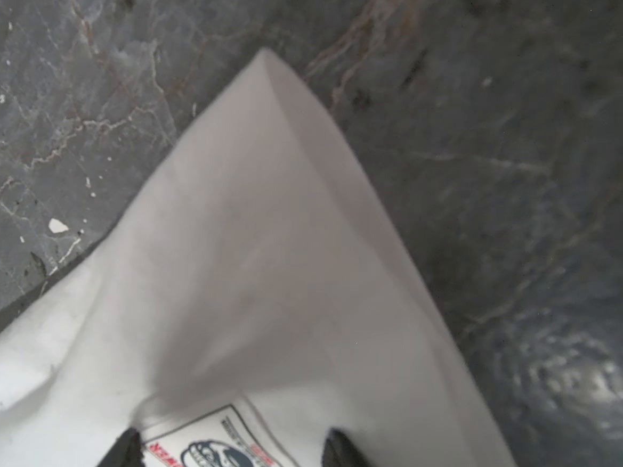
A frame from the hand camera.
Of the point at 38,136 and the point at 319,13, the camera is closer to the point at 319,13.
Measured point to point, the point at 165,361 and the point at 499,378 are 8.5 cm apart.
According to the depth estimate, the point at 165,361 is 10.1 cm from the camera.
